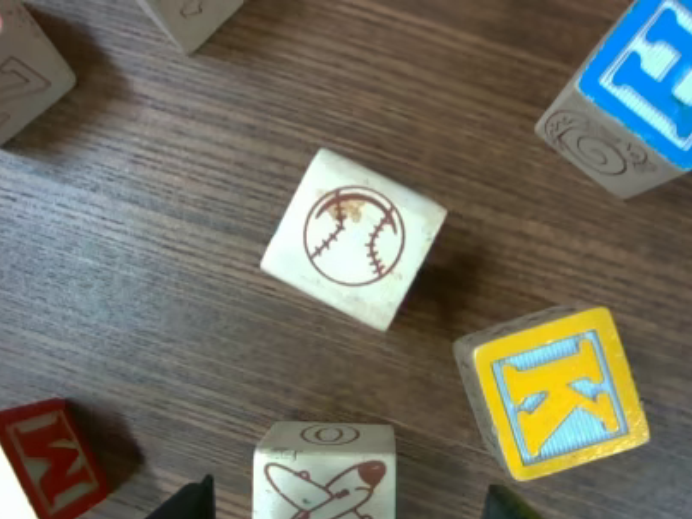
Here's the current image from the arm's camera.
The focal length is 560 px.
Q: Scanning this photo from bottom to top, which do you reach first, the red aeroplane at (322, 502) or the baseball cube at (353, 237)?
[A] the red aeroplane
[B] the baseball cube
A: [A] the red aeroplane
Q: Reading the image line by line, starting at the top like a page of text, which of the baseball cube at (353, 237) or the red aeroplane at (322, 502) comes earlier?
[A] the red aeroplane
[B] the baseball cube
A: [B] the baseball cube
